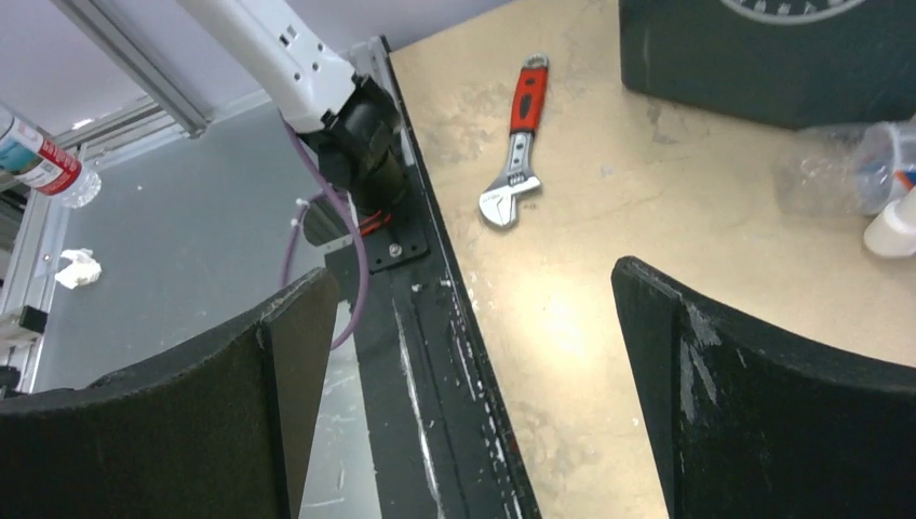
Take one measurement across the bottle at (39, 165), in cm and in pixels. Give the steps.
Actual size ≈ 7.0 cm
Edges: (27, 185), (54, 144)
Size in pixels = √((54 - 27)² + (185 - 144)²) = 49 px
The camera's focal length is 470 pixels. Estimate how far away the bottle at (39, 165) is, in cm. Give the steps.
Distance = focal length · actual size / size in pixels = 470 · 7.0 / 49 = 67.1 cm
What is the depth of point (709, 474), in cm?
8.6
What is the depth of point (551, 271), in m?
0.489
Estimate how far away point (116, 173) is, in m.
0.730
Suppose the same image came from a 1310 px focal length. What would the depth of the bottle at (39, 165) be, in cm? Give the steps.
Distance = focal length · actual size / size in pixels = 1310 · 7.0 / 49 = 187.1 cm
